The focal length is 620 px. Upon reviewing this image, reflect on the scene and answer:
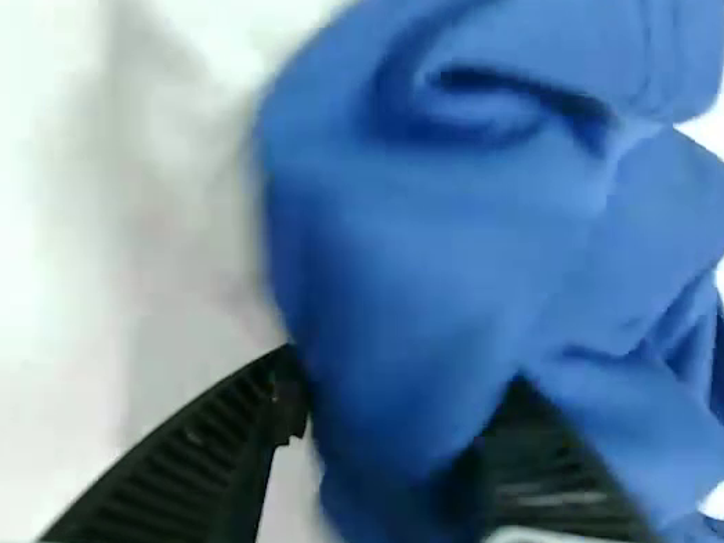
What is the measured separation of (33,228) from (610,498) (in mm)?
254

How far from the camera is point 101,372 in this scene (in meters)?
0.264

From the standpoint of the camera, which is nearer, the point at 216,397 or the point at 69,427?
the point at 216,397

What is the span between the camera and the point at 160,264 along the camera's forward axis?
0.837 feet

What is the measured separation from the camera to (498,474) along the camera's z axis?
0.300 ft

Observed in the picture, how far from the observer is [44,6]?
0.252 m

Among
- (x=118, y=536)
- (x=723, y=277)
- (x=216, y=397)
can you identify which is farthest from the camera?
(x=723, y=277)

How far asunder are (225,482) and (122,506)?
0.015 meters

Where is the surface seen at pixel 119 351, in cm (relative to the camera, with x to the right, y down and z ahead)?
(-10.3, 3.4, 26.2)

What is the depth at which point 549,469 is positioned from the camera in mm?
93

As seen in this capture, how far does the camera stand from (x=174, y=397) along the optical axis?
0.842ft

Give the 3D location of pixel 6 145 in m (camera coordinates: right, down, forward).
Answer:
(-0.152, -0.054, 0.264)

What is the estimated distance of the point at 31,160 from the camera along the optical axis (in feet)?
0.863

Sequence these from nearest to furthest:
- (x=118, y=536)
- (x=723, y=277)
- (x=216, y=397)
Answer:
(x=118, y=536), (x=216, y=397), (x=723, y=277)

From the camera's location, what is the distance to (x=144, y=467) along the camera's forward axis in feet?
0.301

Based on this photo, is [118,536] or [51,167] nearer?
[118,536]

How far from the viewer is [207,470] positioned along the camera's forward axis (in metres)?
0.094

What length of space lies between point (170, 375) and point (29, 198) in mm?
98

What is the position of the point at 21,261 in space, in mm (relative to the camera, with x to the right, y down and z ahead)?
(-147, -4, 266)

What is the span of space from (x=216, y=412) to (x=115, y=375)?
6.92 inches

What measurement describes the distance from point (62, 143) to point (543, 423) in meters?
0.235
